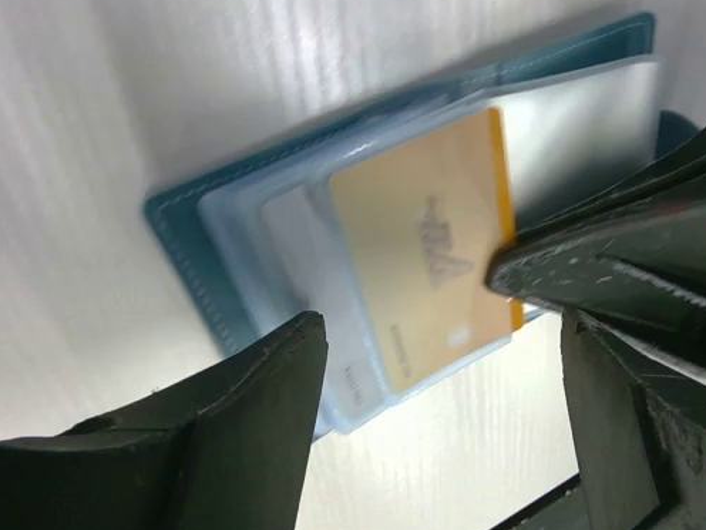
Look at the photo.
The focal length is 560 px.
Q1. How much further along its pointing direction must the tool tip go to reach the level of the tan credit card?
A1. 2.9 cm

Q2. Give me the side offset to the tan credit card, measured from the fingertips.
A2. 0.5 cm left

